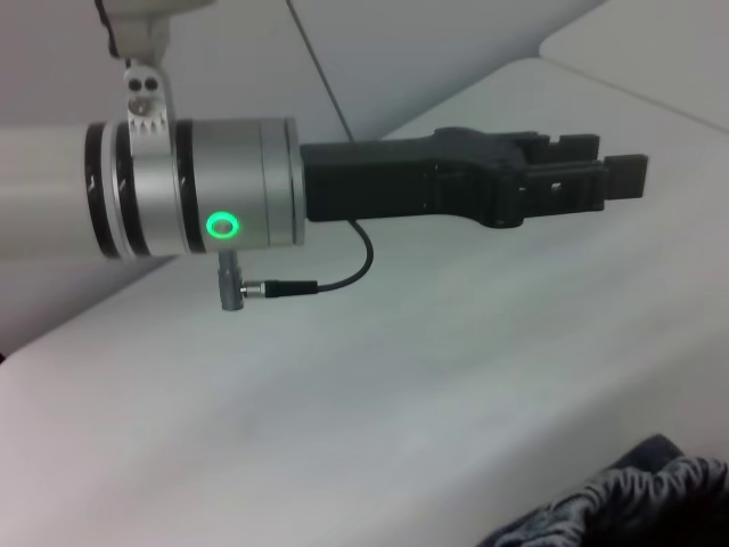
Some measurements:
Looking at the surface at x=377, y=349 and the surface at x=475, y=414, what sits nearer the lens is the surface at x=475, y=414.
The z-distance from the camera to the surface at x=293, y=258 is 22.4in.
The photo places the surface at x=244, y=360 at a depth of 19.6in.
Between the surface at x=690, y=500 and the surface at x=461, y=451, the one closer to the camera is the surface at x=690, y=500.
The distance between the lens and the surface at x=92, y=120 is 22.8in.
Between the surface at x=377, y=349 and the surface at x=690, y=500, the distance is 8.2in.
The distance separating the surface at x=92, y=120 and the surface at x=293, y=258 is roughly 8.0in.
